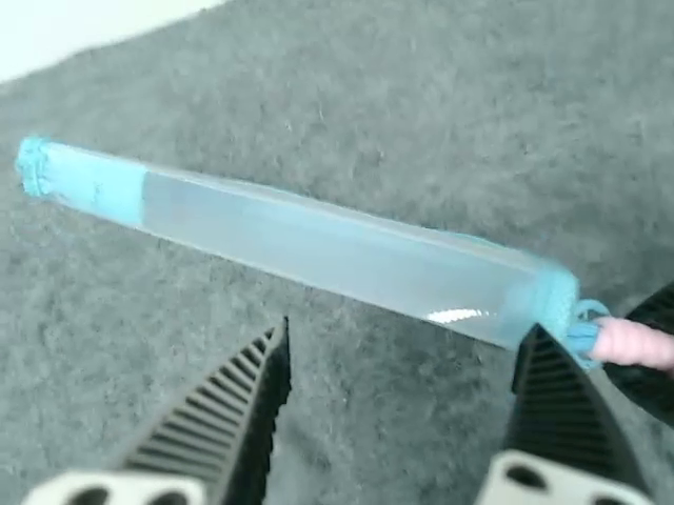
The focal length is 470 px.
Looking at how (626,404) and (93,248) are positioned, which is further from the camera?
(93,248)

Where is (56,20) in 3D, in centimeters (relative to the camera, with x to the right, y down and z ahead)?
(-20.2, -17.0, 34.3)

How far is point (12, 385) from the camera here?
25.4 centimetres

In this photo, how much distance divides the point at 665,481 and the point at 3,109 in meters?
0.45

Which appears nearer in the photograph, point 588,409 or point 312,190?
point 588,409

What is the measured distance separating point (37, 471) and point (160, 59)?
27.3 centimetres

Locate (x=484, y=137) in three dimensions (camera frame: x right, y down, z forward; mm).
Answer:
(84, -66, 268)

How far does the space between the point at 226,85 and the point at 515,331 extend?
10.39 inches

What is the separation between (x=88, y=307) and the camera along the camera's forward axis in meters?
0.27

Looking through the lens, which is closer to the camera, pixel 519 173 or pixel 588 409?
pixel 588 409

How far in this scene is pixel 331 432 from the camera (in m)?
0.22

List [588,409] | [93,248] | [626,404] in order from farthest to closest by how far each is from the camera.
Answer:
[93,248], [626,404], [588,409]

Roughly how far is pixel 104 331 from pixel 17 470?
7.8cm

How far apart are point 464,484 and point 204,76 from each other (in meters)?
0.29

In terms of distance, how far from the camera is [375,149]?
0.914 ft

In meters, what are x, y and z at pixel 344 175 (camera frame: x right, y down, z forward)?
(0.005, -0.047, 0.275)

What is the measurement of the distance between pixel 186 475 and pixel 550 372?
0.242 feet

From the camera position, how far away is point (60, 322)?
264 mm

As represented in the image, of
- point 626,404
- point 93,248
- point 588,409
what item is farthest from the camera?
point 93,248

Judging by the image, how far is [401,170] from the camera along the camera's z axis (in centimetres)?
26.9

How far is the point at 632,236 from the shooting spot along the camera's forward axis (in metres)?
0.23

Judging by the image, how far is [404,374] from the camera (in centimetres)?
22.4

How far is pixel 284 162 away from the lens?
286 millimetres
